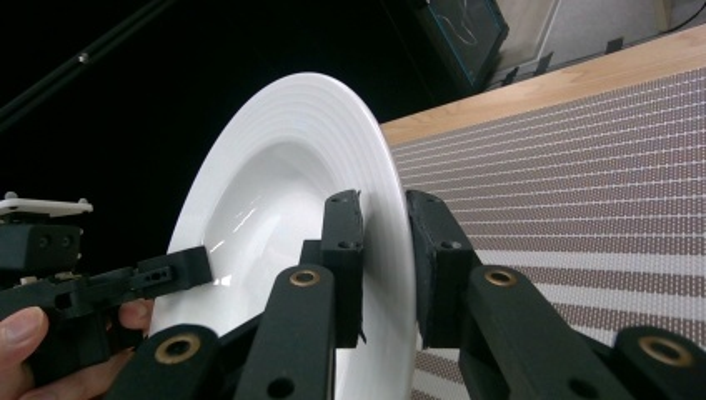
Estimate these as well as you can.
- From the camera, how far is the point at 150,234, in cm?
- 114.0 cm
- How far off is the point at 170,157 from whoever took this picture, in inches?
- 44.9 in
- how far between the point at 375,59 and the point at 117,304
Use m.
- 1.281 m
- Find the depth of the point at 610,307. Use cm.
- 18.2 cm
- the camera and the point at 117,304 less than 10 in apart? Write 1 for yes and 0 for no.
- 1
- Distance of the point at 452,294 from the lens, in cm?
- 7.4 cm
